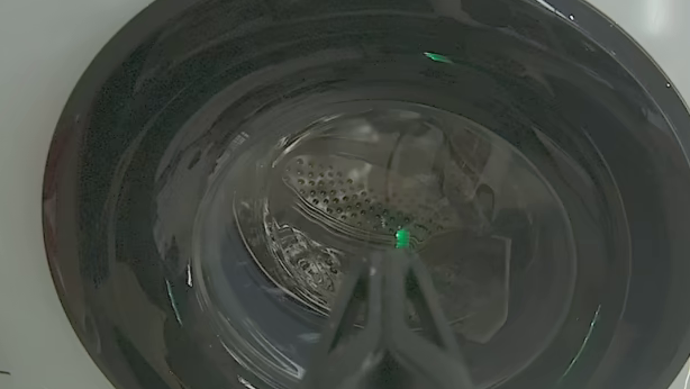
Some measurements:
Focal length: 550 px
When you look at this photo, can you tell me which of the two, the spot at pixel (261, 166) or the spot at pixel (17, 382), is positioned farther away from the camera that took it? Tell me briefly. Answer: I think the spot at pixel (17, 382).
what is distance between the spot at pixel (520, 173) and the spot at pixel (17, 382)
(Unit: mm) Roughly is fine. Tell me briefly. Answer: My estimate is 567 millimetres.
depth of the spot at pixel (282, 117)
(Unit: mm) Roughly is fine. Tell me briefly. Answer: 402 millimetres.
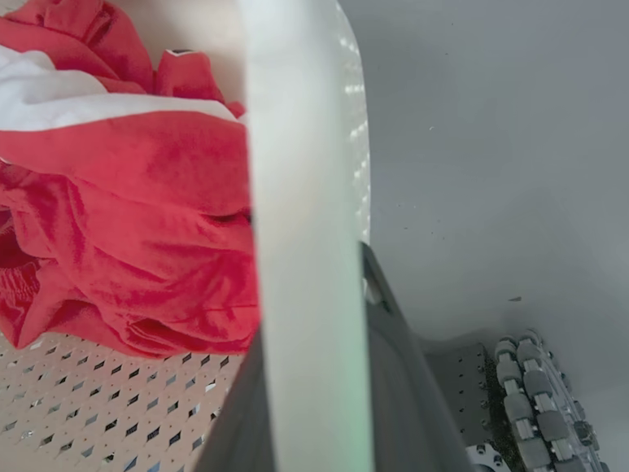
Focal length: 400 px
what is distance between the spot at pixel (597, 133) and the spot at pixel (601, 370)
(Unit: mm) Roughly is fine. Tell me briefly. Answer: My estimate is 229 millimetres.
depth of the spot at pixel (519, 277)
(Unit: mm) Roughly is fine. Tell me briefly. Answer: 378 millimetres.
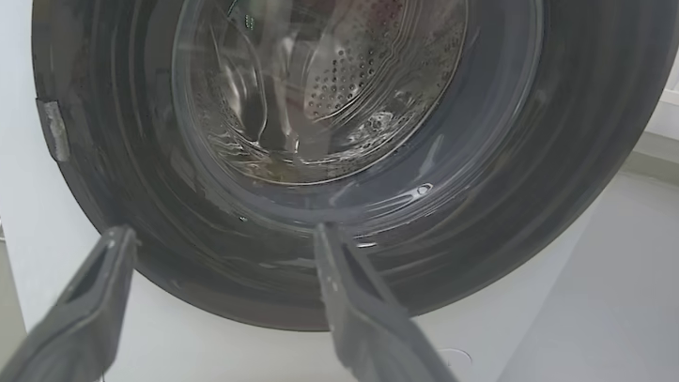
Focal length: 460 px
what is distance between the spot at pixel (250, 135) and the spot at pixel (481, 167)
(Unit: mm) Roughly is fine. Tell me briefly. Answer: My estimate is 223 millimetres.
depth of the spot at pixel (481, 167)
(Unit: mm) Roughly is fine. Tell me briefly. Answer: 478 millimetres.
